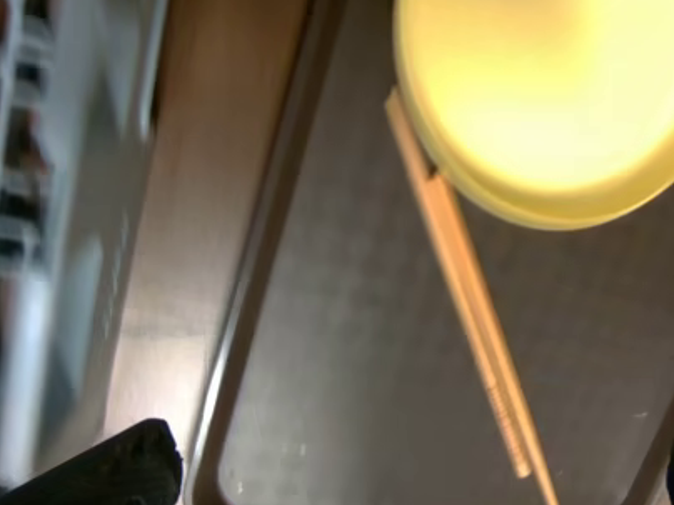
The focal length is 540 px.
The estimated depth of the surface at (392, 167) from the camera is twenty-six centimetres.
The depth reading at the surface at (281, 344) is twenty-seven centimetres.
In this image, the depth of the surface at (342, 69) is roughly twenty-four centimetres.
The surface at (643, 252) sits twenty-nine centimetres from the camera.
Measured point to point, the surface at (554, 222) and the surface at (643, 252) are eight centimetres apart.
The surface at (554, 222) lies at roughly twenty-six centimetres from the camera.
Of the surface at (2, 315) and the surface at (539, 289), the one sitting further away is the surface at (539, 289).
